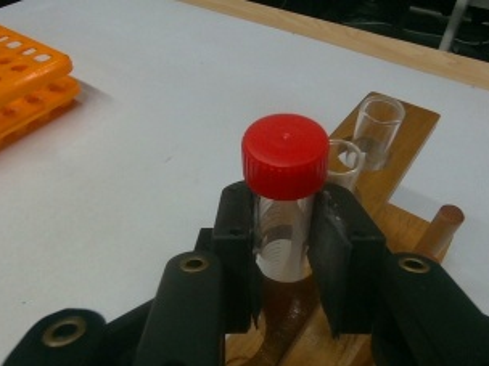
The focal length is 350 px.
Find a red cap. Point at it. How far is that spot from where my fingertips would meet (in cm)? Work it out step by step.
Where the fingertips would meet: pixel (276, 212), depth ≈ 11.2 cm
Red cap: pixel (285, 142), depth ≈ 7.2 cm
Forward = object depth - fingertip depth = 7.2 - 11.2 = -4.0 cm
Right of the fingertips ≈ -0.1 cm
Down from the fingertips ≈ -1.7 cm
Distance = √(forward² + right² + down²) = √((-4.0)² + (-0.1)² + (-1.7)²) = 4.3 cm
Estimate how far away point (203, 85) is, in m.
0.343
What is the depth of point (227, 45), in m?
0.398
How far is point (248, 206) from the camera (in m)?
0.083
